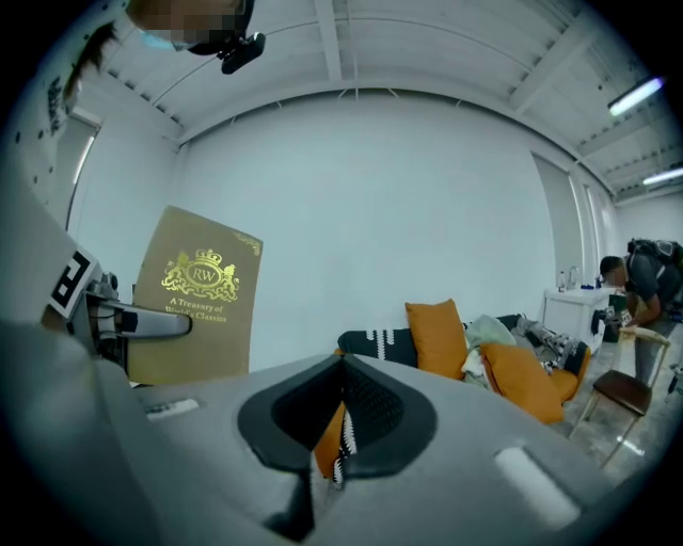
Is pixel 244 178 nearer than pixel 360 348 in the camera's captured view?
No

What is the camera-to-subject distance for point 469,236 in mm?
991

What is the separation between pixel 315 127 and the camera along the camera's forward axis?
3.616 ft

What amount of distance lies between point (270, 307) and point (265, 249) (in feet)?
1.424

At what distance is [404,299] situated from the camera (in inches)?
40.54

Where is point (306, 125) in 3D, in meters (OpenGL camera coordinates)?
(-0.327, 1.318, -1.110)

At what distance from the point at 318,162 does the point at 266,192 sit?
47.0cm

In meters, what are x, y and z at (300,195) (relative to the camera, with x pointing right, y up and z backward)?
(-0.320, 0.579, -1.102)

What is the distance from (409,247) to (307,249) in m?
0.690

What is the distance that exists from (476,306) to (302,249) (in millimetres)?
1327

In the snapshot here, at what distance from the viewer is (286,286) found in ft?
3.606

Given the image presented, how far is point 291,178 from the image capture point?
1108 millimetres

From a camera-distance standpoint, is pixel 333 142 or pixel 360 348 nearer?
pixel 360 348

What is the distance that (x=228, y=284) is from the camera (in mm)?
214

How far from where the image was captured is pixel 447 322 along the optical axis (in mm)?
829

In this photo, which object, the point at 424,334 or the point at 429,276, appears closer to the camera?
the point at 424,334

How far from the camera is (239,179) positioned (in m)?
1.145

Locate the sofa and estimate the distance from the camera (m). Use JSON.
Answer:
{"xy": [388, 347], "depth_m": 0.948}
